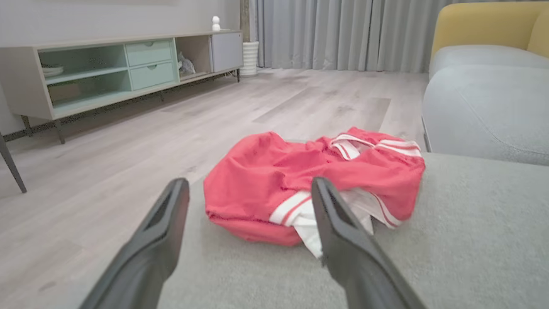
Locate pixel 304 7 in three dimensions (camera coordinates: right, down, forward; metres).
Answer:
(0.338, -1.677, 3.578)

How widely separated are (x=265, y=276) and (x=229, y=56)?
8.988 ft

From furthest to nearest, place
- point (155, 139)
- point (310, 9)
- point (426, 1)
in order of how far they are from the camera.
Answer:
point (310, 9)
point (426, 1)
point (155, 139)

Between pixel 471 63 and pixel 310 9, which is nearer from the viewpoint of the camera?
pixel 471 63

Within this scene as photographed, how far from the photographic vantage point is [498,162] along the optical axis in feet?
1.429

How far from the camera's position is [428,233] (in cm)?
28.6

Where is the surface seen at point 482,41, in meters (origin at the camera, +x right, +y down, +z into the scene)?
(1.563, -0.853, 2.430)

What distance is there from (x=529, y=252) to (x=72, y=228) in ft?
3.479

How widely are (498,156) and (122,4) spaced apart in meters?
2.348

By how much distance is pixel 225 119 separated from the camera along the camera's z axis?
191.7 cm

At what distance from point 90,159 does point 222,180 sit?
4.394 ft

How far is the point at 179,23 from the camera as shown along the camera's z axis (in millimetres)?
2637

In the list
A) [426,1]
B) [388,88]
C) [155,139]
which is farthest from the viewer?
[426,1]

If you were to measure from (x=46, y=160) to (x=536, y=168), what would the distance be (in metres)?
1.708

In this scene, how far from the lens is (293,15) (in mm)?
3643

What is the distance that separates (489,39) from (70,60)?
9.586 ft

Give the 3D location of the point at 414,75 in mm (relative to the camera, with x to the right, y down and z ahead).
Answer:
(1392, -794, 3217)

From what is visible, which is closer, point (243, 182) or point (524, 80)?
point (243, 182)

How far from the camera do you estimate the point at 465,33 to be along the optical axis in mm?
2487

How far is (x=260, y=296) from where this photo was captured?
0.231m

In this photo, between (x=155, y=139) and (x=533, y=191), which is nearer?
(x=533, y=191)

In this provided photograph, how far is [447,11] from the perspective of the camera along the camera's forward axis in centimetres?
255.8

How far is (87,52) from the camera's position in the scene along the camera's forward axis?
6.100ft
